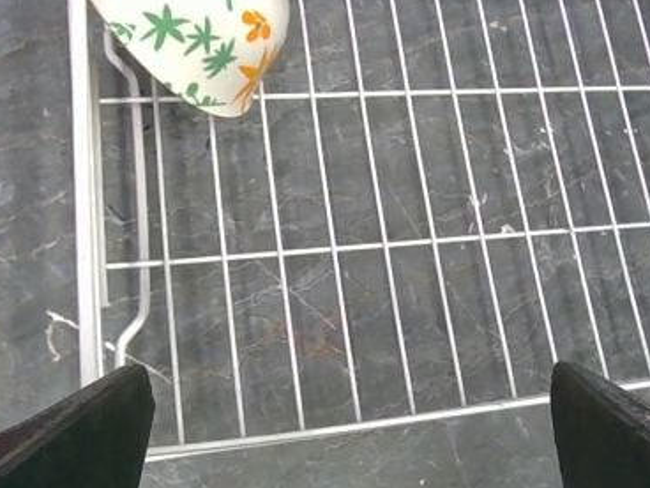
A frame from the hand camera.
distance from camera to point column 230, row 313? roughly 35.9cm
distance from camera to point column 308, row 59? roughly 41.6cm
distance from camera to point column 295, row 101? roughly 40.9cm
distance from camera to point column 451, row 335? roughly 37.7cm
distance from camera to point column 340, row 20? roughly 43.4cm
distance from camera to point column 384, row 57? roughly 43.1cm
